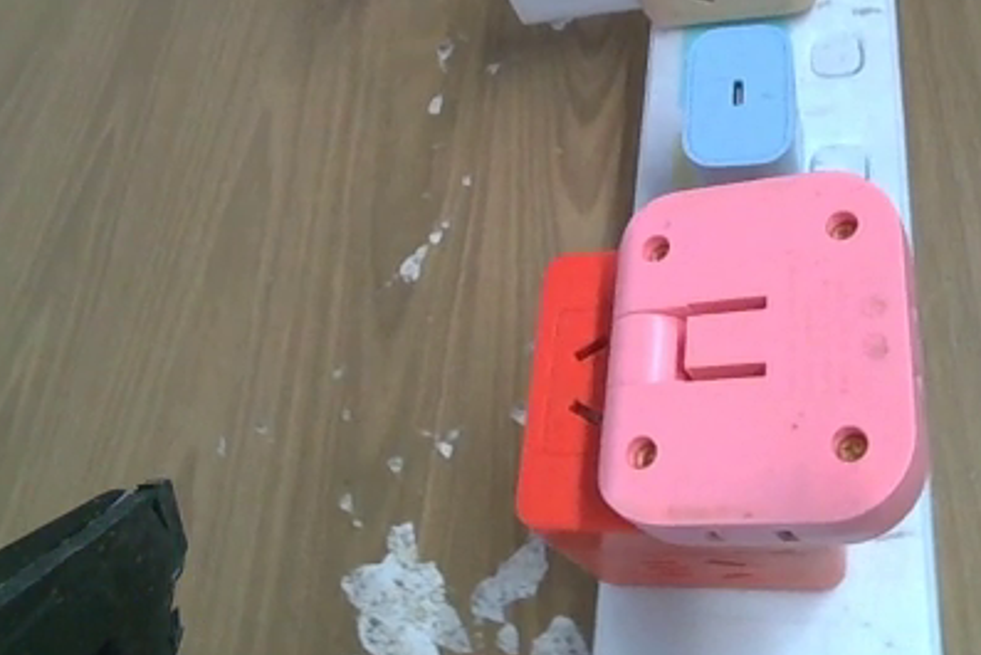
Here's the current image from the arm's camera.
[request] Dragging both straight at the camera, does the light blue plug at (x=740, y=100) reach it before the pink plug at (x=762, y=379)?
[reply] no
[request] Would turning the camera to the right make the light blue plug at (x=740, y=100) drift toward the edge of the frame?
[reply] no
[request] Counting pixel columns from the left edge, does the light blue plug at (x=740, y=100) come before the middle column?
[reply] no
[request] A shout from the camera bounces off each object. Which of the pink plug at (x=762, y=379) or the light blue plug at (x=740, y=100) sends its echo back slower?
[reply] the light blue plug
[request] Calling sorted(objects, key=lambda o: o.y) on pixel coordinates with y pointing down, which is first, the pink plug at (x=762, y=379) or the light blue plug at (x=740, y=100)?
[reply] the light blue plug
